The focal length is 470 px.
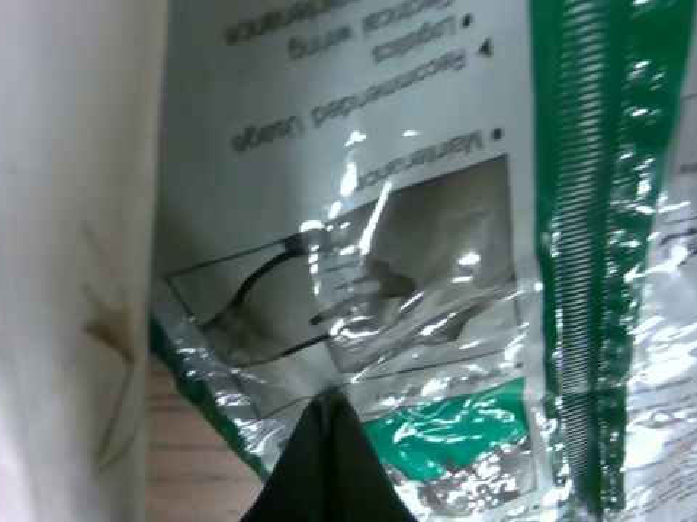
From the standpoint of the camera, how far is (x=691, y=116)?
0.240 ft

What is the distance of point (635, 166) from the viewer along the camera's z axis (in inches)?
3.03

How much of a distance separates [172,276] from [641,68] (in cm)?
7.4

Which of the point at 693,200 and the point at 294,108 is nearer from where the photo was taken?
the point at 294,108

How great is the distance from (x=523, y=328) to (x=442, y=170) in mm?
38

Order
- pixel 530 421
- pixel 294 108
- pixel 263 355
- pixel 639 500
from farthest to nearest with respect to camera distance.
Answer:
pixel 639 500 > pixel 530 421 > pixel 263 355 > pixel 294 108

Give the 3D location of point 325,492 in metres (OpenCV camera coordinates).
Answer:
(-0.003, 0.035, 0.070)

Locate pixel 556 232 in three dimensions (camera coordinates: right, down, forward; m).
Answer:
(0.035, -0.005, 0.081)

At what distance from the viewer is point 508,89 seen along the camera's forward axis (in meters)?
0.07

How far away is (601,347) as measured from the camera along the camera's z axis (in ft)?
0.32

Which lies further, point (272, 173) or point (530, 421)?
point (530, 421)

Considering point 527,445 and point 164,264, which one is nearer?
point 164,264

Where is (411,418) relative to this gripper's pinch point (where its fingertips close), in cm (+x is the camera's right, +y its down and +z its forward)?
(1.7, -0.1, 0.3)

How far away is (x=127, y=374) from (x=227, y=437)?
25 mm

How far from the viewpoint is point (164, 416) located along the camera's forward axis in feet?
0.29

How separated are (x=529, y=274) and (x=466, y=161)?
1.03 inches

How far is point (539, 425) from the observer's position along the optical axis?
106 mm

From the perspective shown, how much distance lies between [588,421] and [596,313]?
0.107ft

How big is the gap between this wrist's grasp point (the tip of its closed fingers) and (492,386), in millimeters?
35

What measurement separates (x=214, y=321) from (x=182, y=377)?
0.01 m

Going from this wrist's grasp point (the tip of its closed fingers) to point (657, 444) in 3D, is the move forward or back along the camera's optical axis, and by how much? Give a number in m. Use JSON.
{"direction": "forward", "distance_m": 0.028}

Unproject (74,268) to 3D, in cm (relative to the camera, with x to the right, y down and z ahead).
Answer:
(-3.8, 0.1, 6.4)

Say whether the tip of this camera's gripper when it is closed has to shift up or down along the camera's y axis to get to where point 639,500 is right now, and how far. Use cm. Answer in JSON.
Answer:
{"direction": "down", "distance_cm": 3.4}

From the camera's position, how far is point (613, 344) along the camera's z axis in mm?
99

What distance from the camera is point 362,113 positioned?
2.47 inches

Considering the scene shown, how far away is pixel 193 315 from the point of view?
7.6cm

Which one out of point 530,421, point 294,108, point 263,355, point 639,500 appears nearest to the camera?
point 294,108
